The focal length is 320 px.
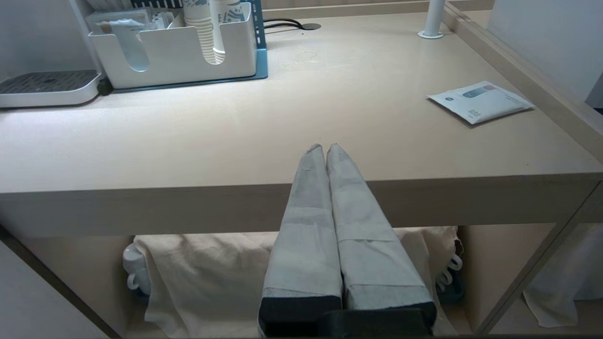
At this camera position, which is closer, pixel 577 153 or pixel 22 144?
pixel 577 153

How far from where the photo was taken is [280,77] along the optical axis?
0.62 m

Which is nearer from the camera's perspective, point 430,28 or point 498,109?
point 498,109

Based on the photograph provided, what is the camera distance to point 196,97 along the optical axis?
1.894 feet

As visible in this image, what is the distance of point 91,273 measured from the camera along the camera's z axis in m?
0.64

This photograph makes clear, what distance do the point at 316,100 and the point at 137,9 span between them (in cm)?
36.7

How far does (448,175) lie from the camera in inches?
15.33

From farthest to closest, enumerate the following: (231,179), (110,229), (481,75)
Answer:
(481,75)
(110,229)
(231,179)

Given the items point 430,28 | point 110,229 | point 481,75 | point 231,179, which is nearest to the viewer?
point 231,179

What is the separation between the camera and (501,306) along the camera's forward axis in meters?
0.63

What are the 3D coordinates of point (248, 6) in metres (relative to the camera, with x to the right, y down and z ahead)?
(-0.104, -0.318, 0.627)

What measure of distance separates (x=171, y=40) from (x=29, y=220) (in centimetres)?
35.9

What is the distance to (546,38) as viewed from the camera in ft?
1.71

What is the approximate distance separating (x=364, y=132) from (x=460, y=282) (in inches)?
19.57

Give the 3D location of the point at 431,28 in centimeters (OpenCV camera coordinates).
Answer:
(29.6, -32.1, 73.7)

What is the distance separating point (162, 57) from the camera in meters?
0.58

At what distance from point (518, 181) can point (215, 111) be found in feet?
1.46

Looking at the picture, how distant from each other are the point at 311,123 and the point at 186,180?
200 mm

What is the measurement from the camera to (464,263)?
2.381 ft

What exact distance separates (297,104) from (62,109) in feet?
1.40

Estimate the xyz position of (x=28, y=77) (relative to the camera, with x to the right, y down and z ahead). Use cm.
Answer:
(-53.5, -18.1, 62.0)

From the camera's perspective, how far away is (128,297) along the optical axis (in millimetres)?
756

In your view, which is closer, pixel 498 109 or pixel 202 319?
pixel 498 109
